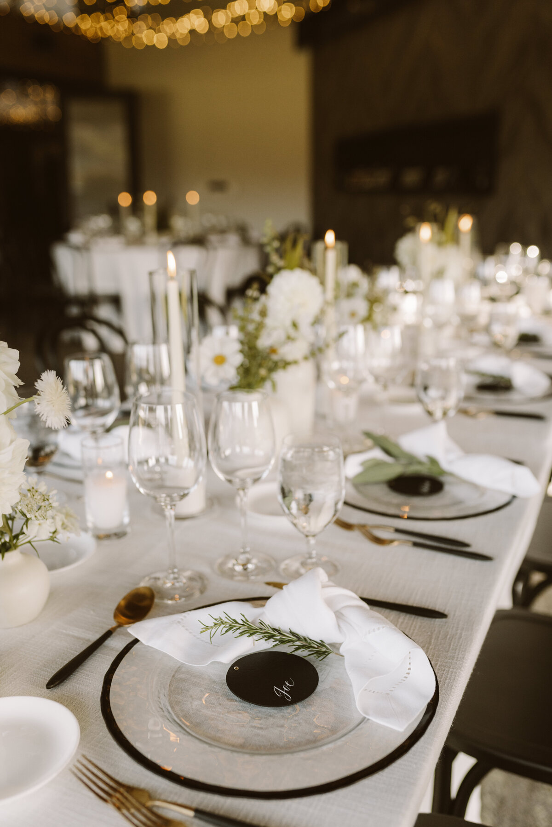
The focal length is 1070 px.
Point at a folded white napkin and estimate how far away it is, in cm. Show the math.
Position in the image: (318, 618)
Edge pixels: (129, 628), (432, 670)
Apparent size = √((432 - 129)² + (670 - 628)²) = 306 px
True size ≈ 29.3 cm
Depth = focal length · true size / apparent size = 1070 · 29.3 / 306 = 102.5 cm
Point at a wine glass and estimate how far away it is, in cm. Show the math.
Position in the image: (168, 474)
Edge pixels: (163, 390), (176, 601)
Apparent size = √((176 - 163)² + (601 - 390)²) = 211 px
True size ≈ 23.4 cm
Depth = focal length · true size / apparent size = 1070 · 23.4 / 211 = 118.7 cm
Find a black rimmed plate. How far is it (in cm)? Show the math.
Position in the image: (245, 732)
Edge pixels: (103, 707), (401, 754)
Apparent size = √((401 - 103)² + (754 - 707)²) = 302 px
True size ≈ 26.4 cm
Depth = focal length · true size / apparent size = 1070 · 26.4 / 302 = 93.5 cm
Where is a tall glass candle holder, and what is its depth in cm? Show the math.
Position in the image: (180, 345)
Edge pixels: (169, 251), (194, 514)
Apparent size = √((194 - 169)² + (514 - 251)²) = 264 px
True size ≈ 35.6 cm
Depth = focal length · true size / apparent size = 1070 · 35.6 / 264 = 144.3 cm
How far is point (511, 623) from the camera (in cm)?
160.0
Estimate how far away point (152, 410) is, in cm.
116.8
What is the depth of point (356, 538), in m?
1.33
